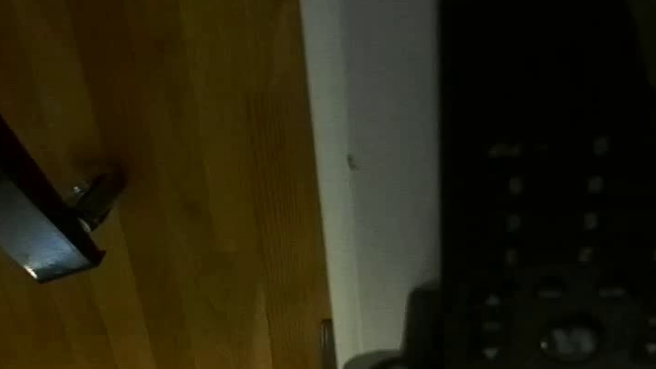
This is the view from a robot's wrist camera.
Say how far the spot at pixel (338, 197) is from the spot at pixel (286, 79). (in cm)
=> 64
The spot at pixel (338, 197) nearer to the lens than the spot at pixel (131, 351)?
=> yep
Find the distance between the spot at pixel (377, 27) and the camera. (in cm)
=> 13
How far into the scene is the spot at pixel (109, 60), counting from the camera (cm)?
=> 79
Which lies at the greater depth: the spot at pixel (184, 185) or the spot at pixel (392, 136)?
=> spot at pixel (184, 185)
